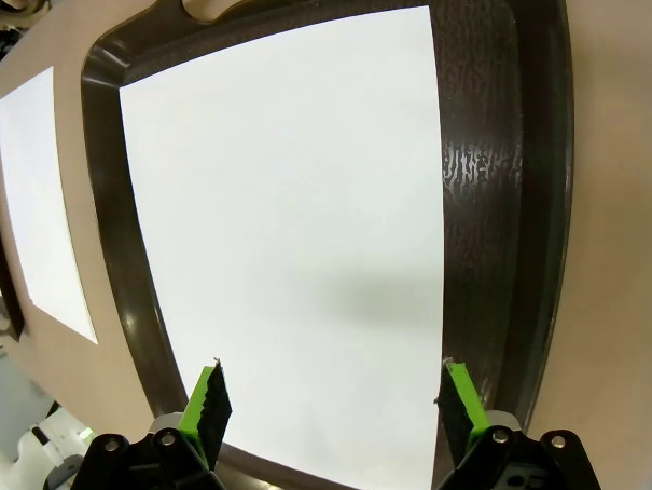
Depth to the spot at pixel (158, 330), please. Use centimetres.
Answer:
It's 29.1 cm away.
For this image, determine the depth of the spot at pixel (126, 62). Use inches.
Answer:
Roughly 8.6 in from the viewpoint.
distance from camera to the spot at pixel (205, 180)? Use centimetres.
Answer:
22.5 cm or so.
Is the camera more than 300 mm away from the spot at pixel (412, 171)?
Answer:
no
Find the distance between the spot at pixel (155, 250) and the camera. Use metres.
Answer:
I'd say 0.265 m.
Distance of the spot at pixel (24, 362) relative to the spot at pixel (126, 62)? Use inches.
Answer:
It's about 30.1 in.
